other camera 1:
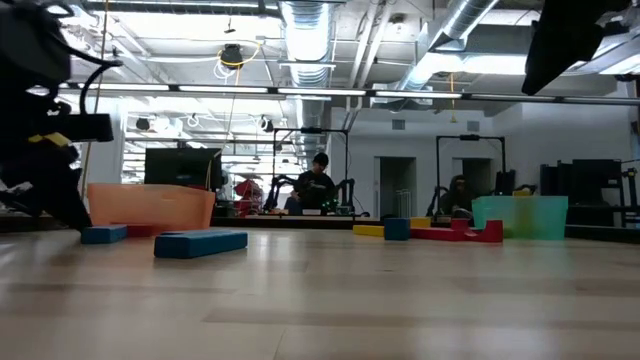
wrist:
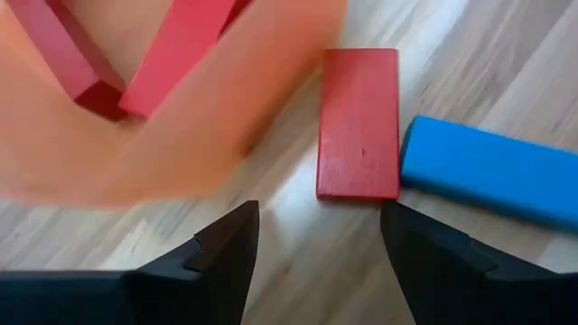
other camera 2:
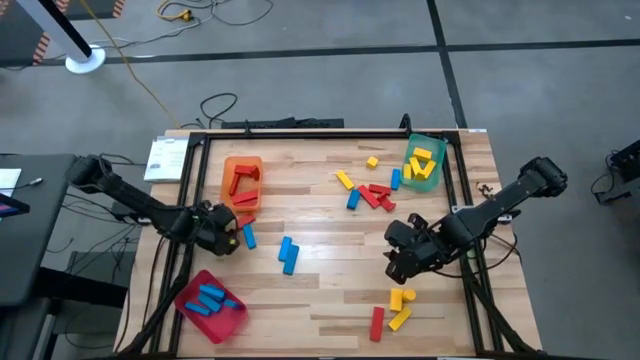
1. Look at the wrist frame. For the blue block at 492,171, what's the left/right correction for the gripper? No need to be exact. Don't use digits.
Right by six centimetres
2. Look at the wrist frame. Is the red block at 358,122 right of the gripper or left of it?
Right
